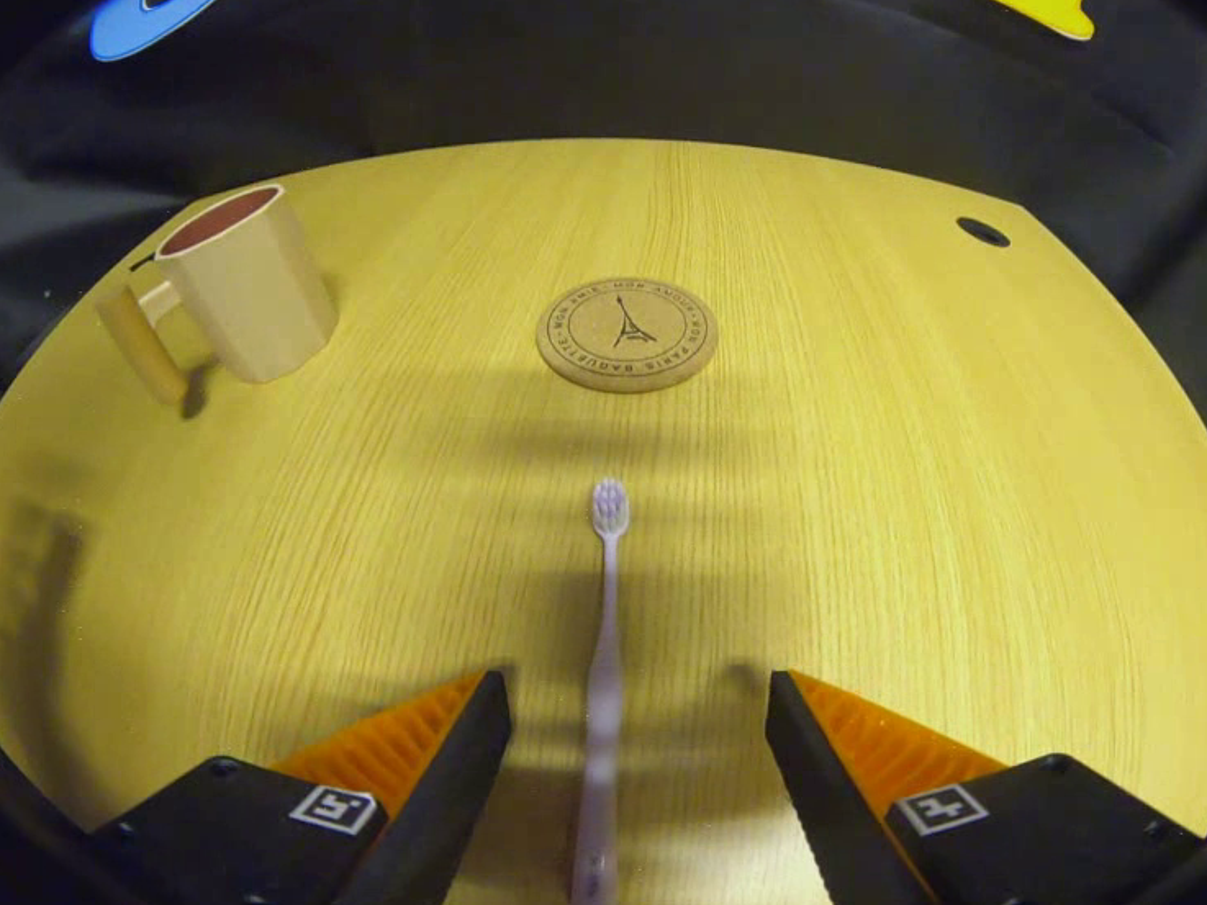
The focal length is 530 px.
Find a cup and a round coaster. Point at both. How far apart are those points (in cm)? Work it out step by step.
Cup: pixel (230, 257), depth ≈ 18.7 cm
Round coaster: pixel (629, 334), depth ≈ 26.6 cm
Difference across the image ≈ 20.0 cm
Depth difference = 26.6 - 18.7 = 7.9 cm
Total distance = √(difference across the image² + depth difference²) = √(20.0² + 7.9²) = 21.5 cm
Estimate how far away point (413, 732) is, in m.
0.105
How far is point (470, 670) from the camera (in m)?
0.163
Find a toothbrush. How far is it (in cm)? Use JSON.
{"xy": [600, 719], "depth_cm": 15.1}
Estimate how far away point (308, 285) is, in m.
0.242
